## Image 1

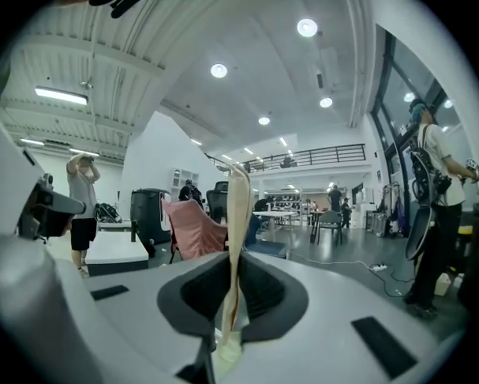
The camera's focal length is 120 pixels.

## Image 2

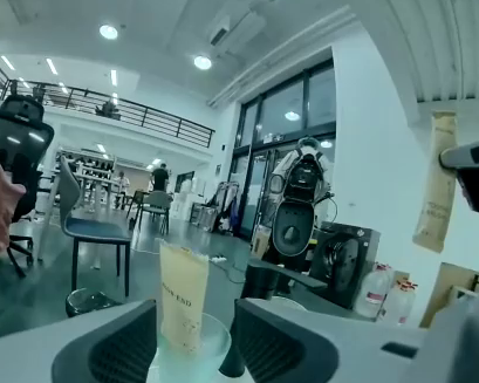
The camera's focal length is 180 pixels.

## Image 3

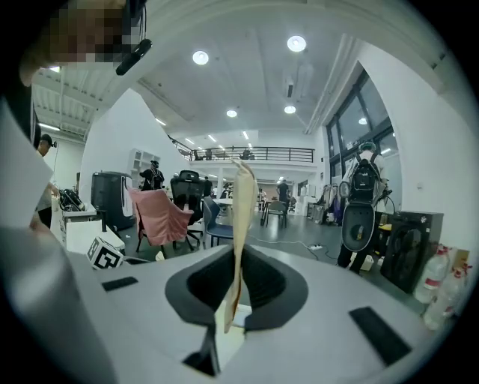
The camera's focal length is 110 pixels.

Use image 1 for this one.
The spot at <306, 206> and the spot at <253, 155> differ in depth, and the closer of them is the spot at <306, 206>.
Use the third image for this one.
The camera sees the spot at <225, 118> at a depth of 599 cm.
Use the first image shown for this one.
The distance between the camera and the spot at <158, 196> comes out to 196 cm.
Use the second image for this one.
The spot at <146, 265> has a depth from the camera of 142 cm.
